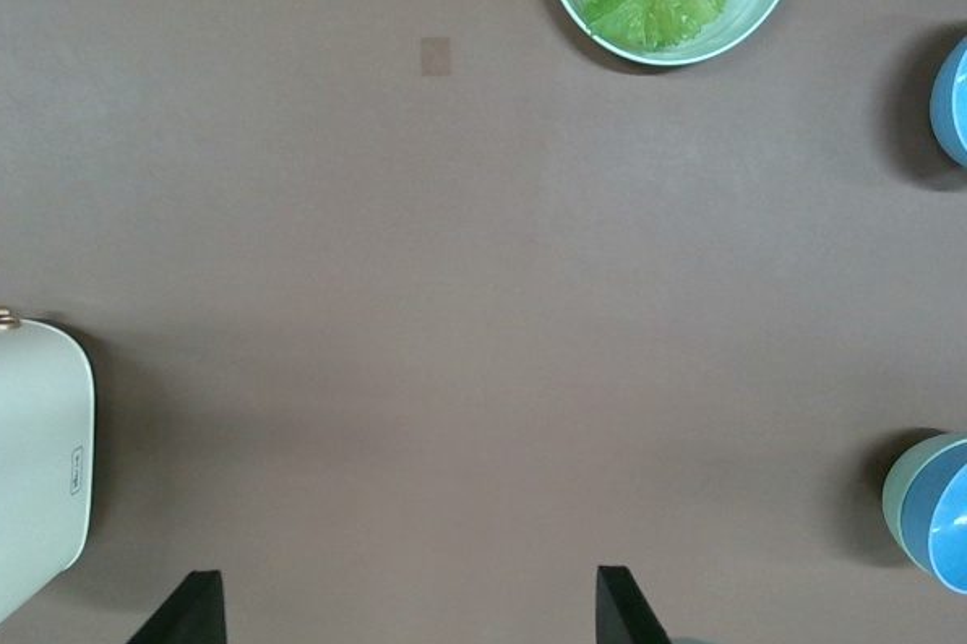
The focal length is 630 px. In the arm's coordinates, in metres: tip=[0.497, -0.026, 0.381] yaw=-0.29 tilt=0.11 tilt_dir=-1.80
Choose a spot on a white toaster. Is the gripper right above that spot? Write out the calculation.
White toaster: pixel (10, 380)
Where the gripper would land: (437, 325)
Error right in the image ≈ -0.305 m
Error up in the image ≈ -0.015 m
Image right, in the arm's axes = (cos(yaw), sin(yaw)) = (cos(-0.29), sin(-0.29)) = (0.958, -0.286)
Image up, in the arm's axes = (-sin(yaw), cos(yaw)) = (0.286, 0.958)
Move = error right × image right + error up × image up = -0.305 × (0.958, -0.286) + (-0.015) × (0.286, 0.958) = (-0.296, 0.073) m
Target = tip + move = (0.497, -0.026) + (-0.296, 0.073) = (0.201, 0.047) m
Length of the move = √((-0.296)² + 0.073²) = 0.305 m
Lined up (within 0.02 m)? 0.305 ≥ 0.02, so no
